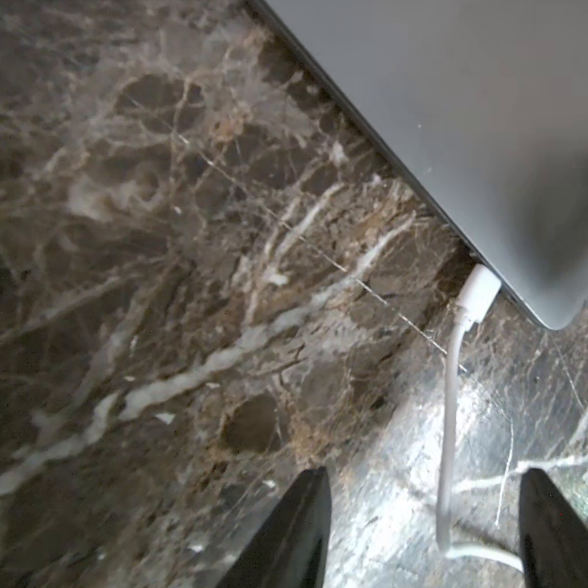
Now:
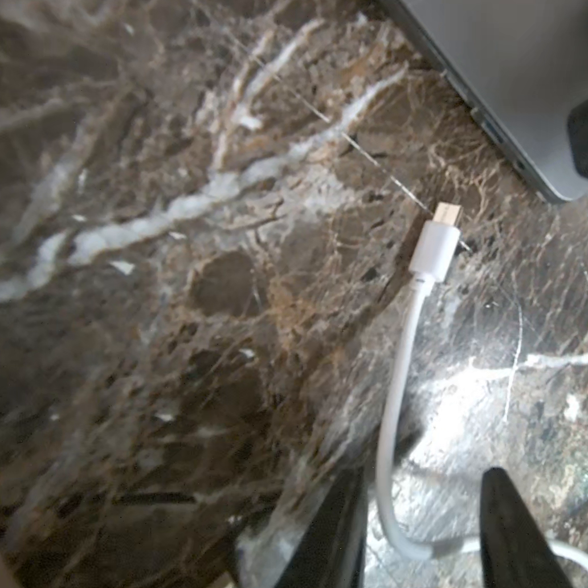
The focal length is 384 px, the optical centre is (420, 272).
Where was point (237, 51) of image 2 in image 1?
[269, 219]
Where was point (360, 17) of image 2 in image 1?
[375, 177]
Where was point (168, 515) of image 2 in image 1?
out of view
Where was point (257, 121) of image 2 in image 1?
[284, 278]
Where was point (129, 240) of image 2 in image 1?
[171, 393]
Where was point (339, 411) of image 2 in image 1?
[349, 529]
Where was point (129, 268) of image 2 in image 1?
[170, 418]
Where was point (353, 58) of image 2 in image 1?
[368, 213]
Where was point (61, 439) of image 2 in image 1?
[106, 575]
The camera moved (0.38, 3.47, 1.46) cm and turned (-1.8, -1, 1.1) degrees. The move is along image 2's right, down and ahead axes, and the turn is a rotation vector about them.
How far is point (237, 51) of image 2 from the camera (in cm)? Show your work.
In image 1: (269, 219)
Lens distortion: small, but non-square pixels can throw off triangulation
Depth ≈ 9.6 cm
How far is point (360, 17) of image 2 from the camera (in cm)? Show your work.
In image 1: (375, 177)
Lens distortion: small, but non-square pixels can throw off triangulation
Depth ≈ 10.7 cm
